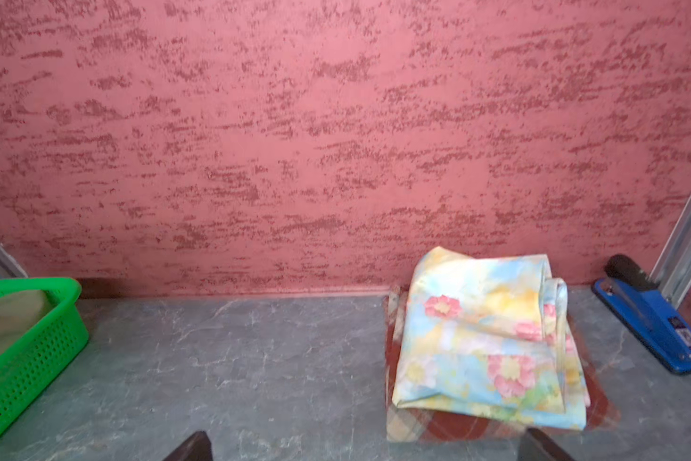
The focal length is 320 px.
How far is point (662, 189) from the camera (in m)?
0.425
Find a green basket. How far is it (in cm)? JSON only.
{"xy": [15, 381], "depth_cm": 43.6}
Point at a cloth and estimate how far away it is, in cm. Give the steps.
Pixel: (489, 359)
Edge pixels: (405, 322), (574, 345)
Size in the image = √((574 - 405)² + (345 - 322)²) = 171 px
Real size ≈ 18.9 cm
Depth = focal length · real size / size in the image = 320 · 18.9 / 171 = 35.4 cm
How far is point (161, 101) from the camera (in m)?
0.421
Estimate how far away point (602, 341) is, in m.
0.421
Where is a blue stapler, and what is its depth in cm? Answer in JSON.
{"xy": [628, 292], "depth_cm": 42.4}
